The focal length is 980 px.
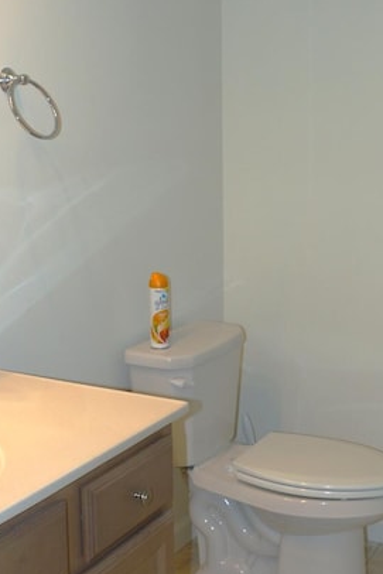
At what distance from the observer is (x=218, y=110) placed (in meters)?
3.27

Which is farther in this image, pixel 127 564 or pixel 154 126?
pixel 154 126

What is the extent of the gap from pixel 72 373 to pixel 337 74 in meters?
1.29

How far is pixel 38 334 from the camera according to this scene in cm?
244

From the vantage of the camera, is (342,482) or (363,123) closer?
(342,482)

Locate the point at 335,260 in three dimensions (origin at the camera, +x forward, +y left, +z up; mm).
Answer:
(3199, -469, 87)

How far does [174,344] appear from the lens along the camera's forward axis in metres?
2.83

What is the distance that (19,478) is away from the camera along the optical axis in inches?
61.4

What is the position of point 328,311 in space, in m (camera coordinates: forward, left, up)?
(3.24, -0.45, -0.08)

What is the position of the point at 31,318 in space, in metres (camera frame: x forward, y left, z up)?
(2.41, 0.39, -0.07)

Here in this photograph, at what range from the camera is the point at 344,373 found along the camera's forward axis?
3256 mm

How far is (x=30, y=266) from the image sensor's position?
93.9 inches

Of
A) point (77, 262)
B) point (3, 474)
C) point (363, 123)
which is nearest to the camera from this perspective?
point (3, 474)

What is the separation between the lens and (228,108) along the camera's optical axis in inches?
129

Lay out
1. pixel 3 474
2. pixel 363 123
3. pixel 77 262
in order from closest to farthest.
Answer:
1. pixel 3 474
2. pixel 77 262
3. pixel 363 123

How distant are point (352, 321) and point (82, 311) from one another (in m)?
1.01

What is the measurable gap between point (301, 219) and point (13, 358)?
48.2 inches

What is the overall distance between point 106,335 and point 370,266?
3.07ft

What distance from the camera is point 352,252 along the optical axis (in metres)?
3.17

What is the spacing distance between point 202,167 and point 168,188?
25 cm

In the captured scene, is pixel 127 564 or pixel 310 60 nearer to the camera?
pixel 127 564

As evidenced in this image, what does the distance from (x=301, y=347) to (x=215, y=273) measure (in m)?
0.37

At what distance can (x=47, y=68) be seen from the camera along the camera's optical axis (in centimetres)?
237
